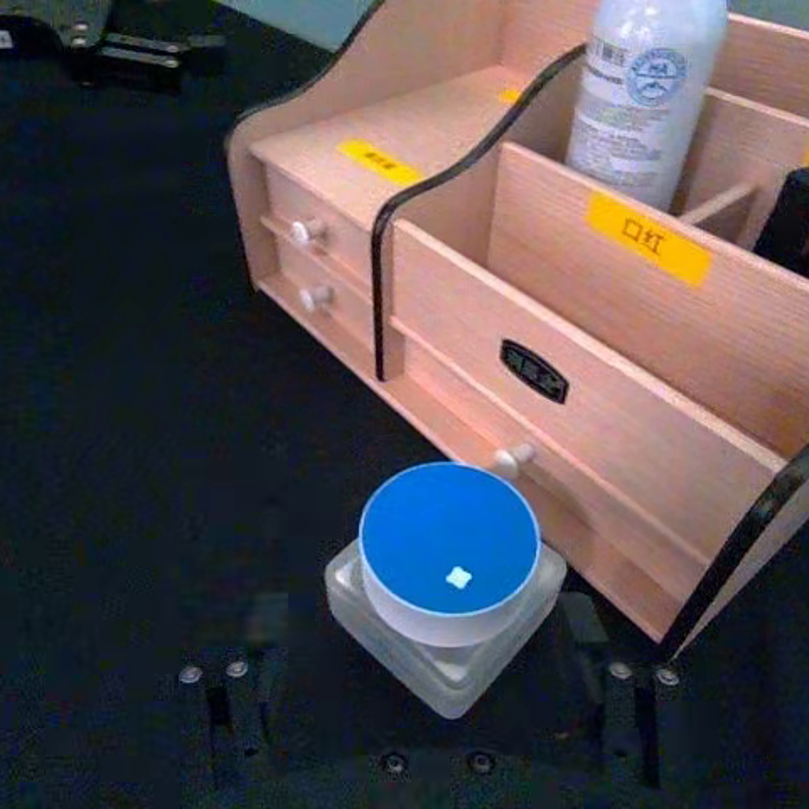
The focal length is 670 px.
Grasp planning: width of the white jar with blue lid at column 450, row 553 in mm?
51
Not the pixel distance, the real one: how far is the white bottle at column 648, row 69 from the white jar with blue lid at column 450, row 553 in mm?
172
